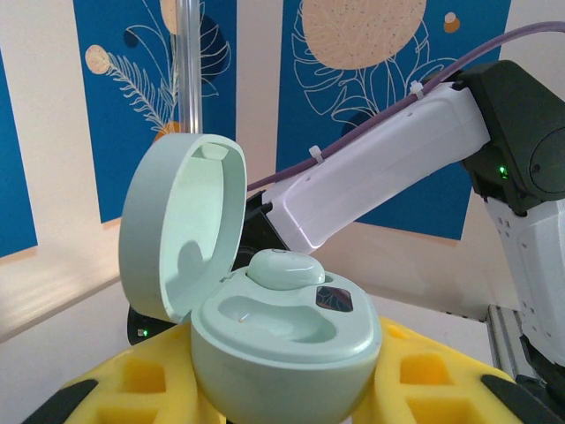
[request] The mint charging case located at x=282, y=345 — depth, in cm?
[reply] roughly 6.3 centimetres
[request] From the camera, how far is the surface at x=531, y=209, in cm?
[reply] roughly 27.9 centimetres
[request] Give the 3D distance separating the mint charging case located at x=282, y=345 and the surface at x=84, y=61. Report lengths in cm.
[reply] roughly 71.3 centimetres
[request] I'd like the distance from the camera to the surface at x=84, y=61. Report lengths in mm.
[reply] roughly 611 millimetres
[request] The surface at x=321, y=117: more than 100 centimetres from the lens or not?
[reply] no
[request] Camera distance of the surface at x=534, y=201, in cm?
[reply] roughly 27.3 centimetres
